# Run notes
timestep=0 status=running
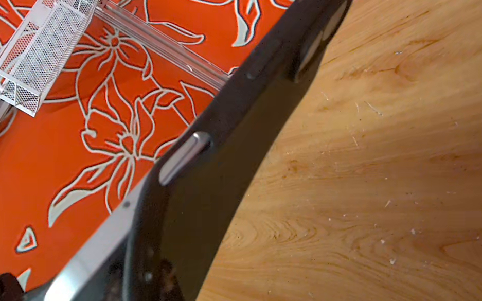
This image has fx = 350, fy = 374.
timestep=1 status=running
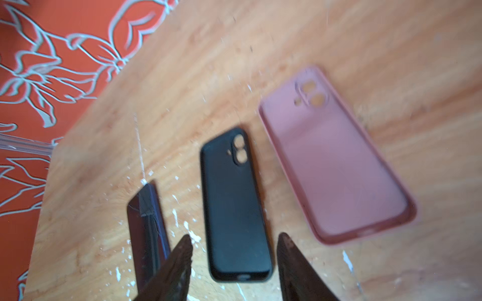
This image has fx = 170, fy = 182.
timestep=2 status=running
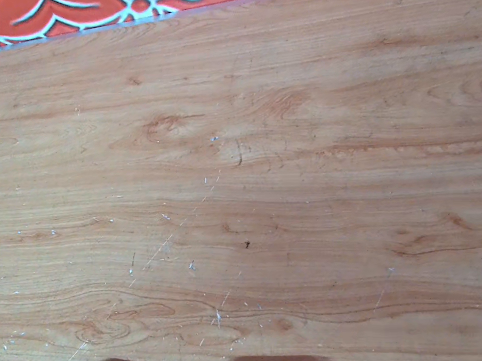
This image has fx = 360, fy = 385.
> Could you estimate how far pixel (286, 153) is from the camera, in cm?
around 33.6 cm
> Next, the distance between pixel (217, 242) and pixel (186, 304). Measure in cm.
around 5.4 cm
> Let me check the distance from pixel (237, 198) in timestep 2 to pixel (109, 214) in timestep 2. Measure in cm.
around 11.5 cm
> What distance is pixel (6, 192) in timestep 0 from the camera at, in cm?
around 58.0 cm
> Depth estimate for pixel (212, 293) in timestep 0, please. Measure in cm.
around 53.4 cm
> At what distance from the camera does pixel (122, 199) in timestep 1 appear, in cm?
around 32.2 cm
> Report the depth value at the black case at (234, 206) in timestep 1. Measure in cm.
around 19.0 cm
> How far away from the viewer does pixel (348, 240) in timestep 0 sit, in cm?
around 38.7 cm
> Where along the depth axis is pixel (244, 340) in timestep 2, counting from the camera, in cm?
around 25.5 cm
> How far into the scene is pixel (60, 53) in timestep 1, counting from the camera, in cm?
around 44.7 cm
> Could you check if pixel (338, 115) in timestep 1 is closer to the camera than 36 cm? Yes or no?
yes
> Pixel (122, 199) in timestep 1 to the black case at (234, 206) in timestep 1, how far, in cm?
around 25.5 cm
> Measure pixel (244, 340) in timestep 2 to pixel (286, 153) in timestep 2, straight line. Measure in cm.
around 15.6 cm
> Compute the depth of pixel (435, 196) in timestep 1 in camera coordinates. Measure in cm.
around 11.6 cm
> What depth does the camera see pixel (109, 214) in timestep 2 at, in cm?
around 31.1 cm
